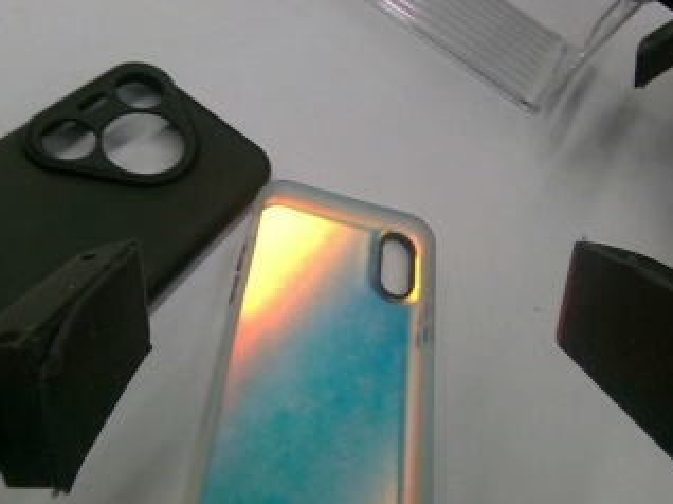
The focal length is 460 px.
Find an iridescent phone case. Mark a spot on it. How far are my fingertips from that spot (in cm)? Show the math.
Where the fingertips would meet: pixel (345, 262), depth ≈ 11.2 cm
Iridescent phone case: pixel (318, 430), depth ≈ 15.0 cm
Ahead = object depth − fingertip depth = 15.0 − 11.2 = 3.8 cm
Right of the fingertips ≈ -0.5 cm
Down from the fingertips ≈ 5.6 cm
Distance = √(ahead² + right² + down²) = √(3.8² + (-0.5)² + 5.6²) = 6.8 cm
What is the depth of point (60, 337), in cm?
6.6
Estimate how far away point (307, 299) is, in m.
0.171
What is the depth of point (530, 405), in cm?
17.7
